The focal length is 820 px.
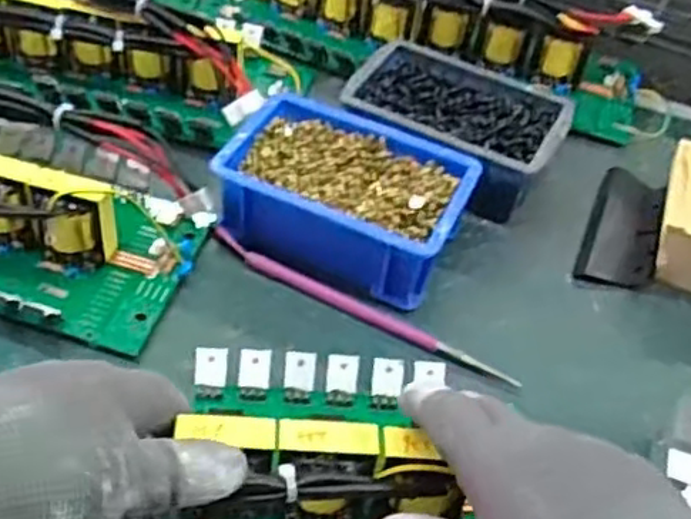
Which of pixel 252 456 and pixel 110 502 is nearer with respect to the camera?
pixel 110 502

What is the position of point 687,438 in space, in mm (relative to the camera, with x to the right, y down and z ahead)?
(170, 89, 422)

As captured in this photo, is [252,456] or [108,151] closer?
[252,456]

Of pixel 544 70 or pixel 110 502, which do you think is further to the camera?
pixel 544 70

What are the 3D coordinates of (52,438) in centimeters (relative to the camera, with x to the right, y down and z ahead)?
(-9.7, 5.9, 26.7)

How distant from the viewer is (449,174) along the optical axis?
52.0 centimetres

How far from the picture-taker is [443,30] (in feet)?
2.20

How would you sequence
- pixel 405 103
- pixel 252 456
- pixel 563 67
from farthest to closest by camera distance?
pixel 563 67 → pixel 405 103 → pixel 252 456

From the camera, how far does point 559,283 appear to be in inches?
21.12

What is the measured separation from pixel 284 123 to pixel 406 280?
0.441ft

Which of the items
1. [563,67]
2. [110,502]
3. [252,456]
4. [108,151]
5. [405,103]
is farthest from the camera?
[563,67]

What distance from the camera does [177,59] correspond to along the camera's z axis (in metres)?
0.60

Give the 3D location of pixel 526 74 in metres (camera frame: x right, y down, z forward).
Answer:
(0.145, -0.148, 0.673)

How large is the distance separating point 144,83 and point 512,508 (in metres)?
0.44

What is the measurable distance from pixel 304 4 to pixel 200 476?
1.587 feet

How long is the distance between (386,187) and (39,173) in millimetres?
207

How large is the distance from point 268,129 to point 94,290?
152mm

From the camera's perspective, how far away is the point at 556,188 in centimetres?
58.9

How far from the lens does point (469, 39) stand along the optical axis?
2.225ft

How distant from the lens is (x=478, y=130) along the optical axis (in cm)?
57.9

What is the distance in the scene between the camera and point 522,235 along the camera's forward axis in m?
0.56

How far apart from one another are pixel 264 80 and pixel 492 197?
0.21 meters

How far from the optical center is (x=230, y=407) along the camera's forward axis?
43.1 cm
